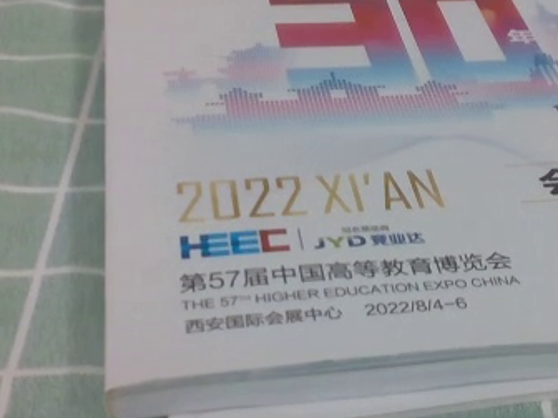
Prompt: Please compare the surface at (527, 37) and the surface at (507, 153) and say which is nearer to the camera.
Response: The surface at (507, 153).

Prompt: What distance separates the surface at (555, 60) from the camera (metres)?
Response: Roughly 0.383 meters.

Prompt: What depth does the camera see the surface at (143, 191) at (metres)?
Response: Roughly 0.322 meters.

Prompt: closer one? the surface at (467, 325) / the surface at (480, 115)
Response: The surface at (467, 325).

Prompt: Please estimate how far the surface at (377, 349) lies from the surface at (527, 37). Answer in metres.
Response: Roughly 0.180 meters.

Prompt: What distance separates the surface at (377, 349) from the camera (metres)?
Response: Roughly 0.269 meters.

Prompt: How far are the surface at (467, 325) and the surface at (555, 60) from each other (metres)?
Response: Roughly 0.150 meters.

